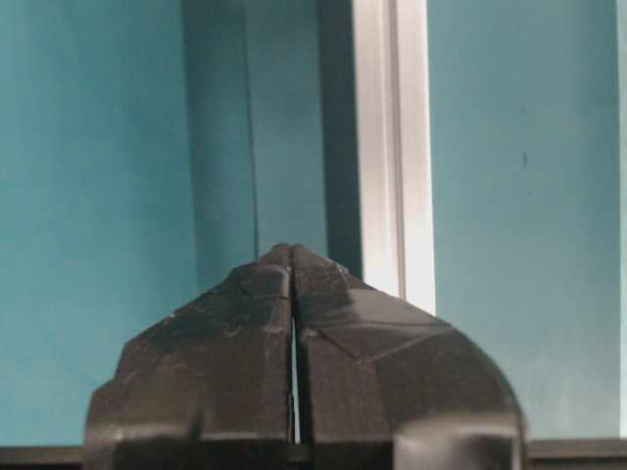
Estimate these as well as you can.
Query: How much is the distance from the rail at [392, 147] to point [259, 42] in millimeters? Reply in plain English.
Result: Measured in 3D, the distance from the rail at [392, 147] to point [259, 42] is 93mm.
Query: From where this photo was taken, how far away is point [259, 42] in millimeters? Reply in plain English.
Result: In this image, the depth of point [259, 42] is roughly 308mm.
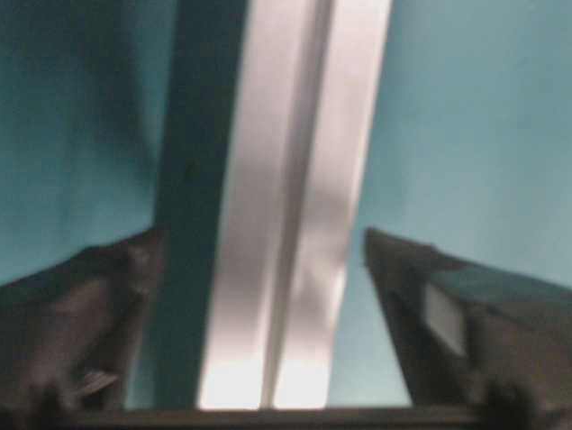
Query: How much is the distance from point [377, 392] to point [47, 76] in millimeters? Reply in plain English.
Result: Measured in 3D, the distance from point [377, 392] to point [47, 76] is 141mm.
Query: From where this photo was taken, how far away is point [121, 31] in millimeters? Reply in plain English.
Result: In this image, the depth of point [121, 31] is roughly 162mm.
